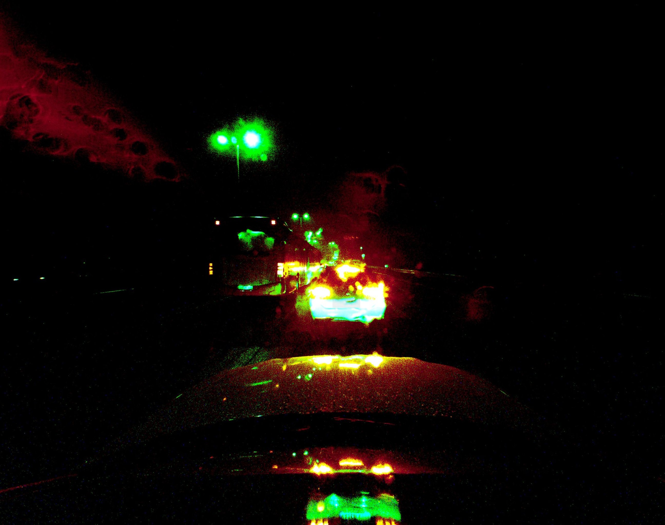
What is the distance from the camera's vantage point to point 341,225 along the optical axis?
533 cm

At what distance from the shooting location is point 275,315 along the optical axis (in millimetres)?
7447

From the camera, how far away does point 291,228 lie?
1118 cm

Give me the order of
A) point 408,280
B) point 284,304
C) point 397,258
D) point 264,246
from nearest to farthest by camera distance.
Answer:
point 264,246 < point 284,304 < point 408,280 < point 397,258

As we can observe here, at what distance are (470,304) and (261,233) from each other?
7.54 metres

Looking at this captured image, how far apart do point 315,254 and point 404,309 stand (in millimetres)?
14258

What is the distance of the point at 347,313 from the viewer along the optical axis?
515 cm

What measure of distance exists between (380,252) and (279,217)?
178 feet

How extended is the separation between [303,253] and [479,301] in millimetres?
8748

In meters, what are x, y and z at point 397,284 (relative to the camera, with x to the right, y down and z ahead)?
(4.00, 1.51, 16.52)

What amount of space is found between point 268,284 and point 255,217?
2256mm

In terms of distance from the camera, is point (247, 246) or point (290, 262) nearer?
point (247, 246)

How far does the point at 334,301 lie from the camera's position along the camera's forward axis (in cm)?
520

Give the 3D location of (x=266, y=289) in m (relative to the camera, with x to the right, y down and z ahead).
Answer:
(-2.35, 0.92, 8.25)

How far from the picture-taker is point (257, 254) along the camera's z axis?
826cm

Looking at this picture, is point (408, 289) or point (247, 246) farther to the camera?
point (408, 289)

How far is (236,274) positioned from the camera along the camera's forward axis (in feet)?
27.0

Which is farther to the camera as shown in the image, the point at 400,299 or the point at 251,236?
the point at 400,299

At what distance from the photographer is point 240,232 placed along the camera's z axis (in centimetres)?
827

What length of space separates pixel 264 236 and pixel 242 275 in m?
1.47

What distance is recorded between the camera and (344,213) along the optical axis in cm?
524

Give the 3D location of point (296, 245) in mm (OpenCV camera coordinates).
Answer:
(-1802, -659, 11050)

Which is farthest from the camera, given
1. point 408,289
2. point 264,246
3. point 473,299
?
point 408,289
